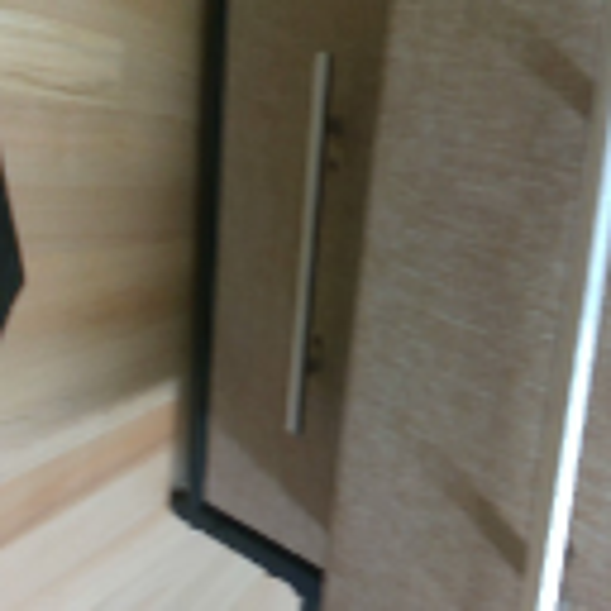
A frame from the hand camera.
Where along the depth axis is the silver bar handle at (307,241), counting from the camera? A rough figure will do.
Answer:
The silver bar handle at (307,241) sits 18 inches from the camera.
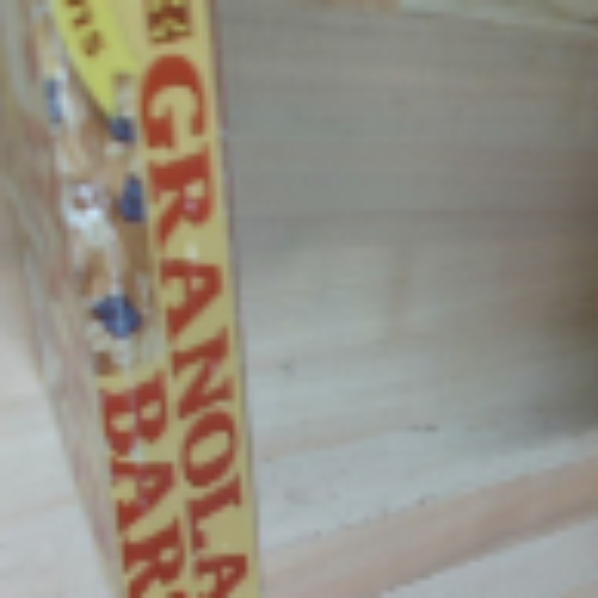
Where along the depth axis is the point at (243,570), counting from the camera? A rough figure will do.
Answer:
The point at (243,570) sits 8 inches from the camera.
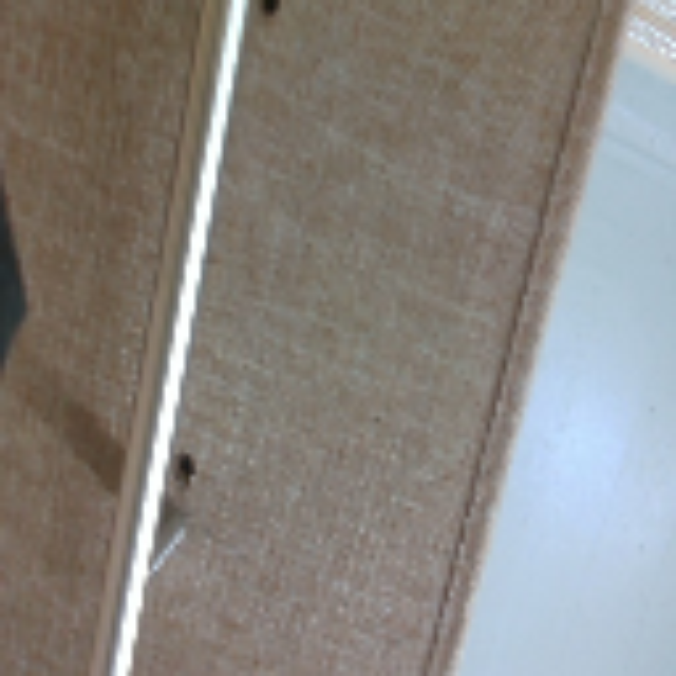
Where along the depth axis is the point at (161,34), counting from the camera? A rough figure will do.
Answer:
The point at (161,34) sits 8 inches from the camera.
